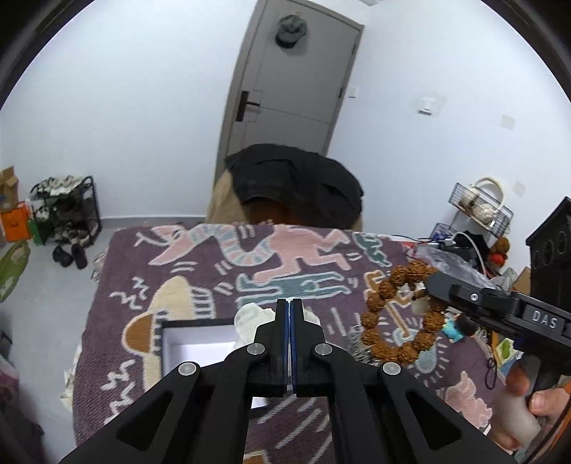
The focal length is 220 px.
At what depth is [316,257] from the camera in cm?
49.8

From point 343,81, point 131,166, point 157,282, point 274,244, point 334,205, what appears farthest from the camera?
point 343,81

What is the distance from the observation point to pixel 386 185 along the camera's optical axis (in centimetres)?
118.5

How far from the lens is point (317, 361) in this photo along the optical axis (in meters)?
0.075

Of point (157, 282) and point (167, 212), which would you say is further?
point (167, 212)

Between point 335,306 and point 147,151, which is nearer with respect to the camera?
point 335,306

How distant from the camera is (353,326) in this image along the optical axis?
355 millimetres

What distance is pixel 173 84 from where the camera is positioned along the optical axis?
1014 mm

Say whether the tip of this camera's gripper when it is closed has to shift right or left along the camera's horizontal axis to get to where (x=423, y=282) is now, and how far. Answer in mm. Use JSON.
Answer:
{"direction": "right", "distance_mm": 105}

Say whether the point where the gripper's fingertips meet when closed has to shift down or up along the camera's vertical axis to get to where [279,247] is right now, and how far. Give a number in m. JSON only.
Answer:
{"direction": "up", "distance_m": 0.037}

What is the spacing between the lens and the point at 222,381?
6.1 cm

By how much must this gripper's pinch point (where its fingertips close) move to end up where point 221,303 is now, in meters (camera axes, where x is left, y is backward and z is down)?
(0.105, -0.201, 0.054)

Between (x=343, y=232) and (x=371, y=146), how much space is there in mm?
1020

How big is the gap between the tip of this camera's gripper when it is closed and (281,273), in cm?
29.6

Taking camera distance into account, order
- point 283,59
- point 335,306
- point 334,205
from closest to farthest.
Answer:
1. point 335,306
2. point 334,205
3. point 283,59

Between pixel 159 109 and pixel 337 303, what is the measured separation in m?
1.584

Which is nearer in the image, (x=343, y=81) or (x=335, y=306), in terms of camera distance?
(x=335, y=306)

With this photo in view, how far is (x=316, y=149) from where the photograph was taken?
5.593 ft

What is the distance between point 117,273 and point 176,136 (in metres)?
1.358

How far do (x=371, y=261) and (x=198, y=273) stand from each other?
41.1cm

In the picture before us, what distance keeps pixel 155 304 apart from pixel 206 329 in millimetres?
115

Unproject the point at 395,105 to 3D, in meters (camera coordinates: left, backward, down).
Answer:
(-0.661, -1.019, -0.878)

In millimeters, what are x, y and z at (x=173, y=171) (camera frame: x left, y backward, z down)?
(852, -1412, -570)

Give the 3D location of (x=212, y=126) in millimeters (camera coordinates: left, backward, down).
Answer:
(533, -1319, -864)

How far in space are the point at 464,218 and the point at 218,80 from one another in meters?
1.654

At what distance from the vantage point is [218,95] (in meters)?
1.191

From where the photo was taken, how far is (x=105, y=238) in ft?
4.273
